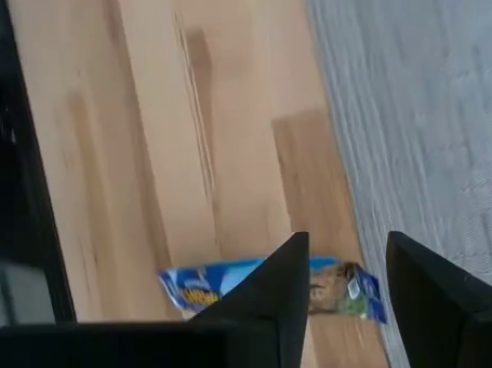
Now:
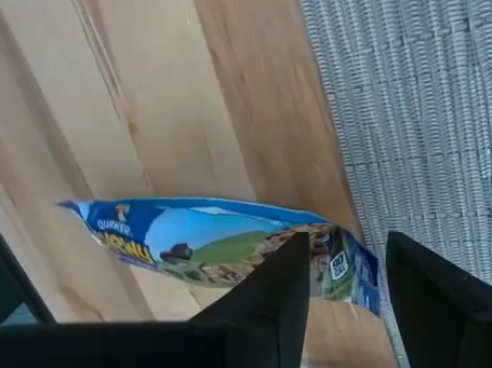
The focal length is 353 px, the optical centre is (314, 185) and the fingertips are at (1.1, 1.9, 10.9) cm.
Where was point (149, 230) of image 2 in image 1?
[222, 283]
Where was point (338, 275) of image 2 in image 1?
[354, 295]
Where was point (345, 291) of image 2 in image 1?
[360, 309]
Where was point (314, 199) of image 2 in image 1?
[336, 249]
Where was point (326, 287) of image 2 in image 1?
[347, 305]
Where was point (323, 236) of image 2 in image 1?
[342, 270]
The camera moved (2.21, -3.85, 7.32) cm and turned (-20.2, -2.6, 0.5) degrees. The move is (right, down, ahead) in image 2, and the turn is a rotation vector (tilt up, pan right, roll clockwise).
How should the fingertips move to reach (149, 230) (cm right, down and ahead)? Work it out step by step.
In image 1: (222, 283)
Lens distortion: small
Corrected for the turn = (222, 283) rotated by (20.2, 2.6, -0.5) degrees = (242, 156)
Parallax in x = 242 - 149 = 93 px
Pixels from centre = 242 - 314 = -72 px
Depth = (focal length · move right - pixels from centre · move ahead) / parallax = (353 · 2.21 - (-72) · 7.32) / 93 = (780.13 - (-527.04)) / 93 = 1307.17 / 93 = 14.1 cm
Right of the camera = (x - centre x) · depth / focal length = (149 - 314) · 14.1 / 353 = -6.6 cm
Down from the camera = (y - centre y) · depth / focal length = (230 - 185) · 14.1 / 353 = 1.8 cm
From the fingertips = (right, down, depth) - fingertips = (-6.6, 1.8, 14.1) - (1.1, 1.9, 10.9) = (-7.7, -0.1, 3.2) cm
If I closed now, would that point be between the fingertips? no
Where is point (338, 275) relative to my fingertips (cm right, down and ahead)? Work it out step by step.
In image 1: (354, 295)
Lens distortion: small
Corrected for the turn = (354, 295) rotated by (20.2, 2.6, -0.5) degrees = (369, 167)
Parallax in y = 167 - 275 = -108 px
Pixels from centre = 167 - 185 = -18 px
Depth = (focal length · move down - pixels from centre · move ahead) / parallax = (353 · (-3.85) - (-18) · 7.32) / (-108) = (-1359.05 - (-131.76)) / (-108) = -1227.29 / (-108) = 11.4 cm
Right of the camera = (x - centre x) · depth / focal length = (338 - 314) · 11.4 / 353 = 0.8 cm
Down from the camera = (y - centre y) · depth / focal length = (275 - 185) · 11.4 / 353 = 2.9 cm
From the fingertips = (right, down, depth) - fingertips = (0.8, 2.9, 11.4) - (1.1, 1.9, 10.9) = (-0.3, 1.0, 0.5) cm
If I closed now, would that point be between the fingertips? maybe
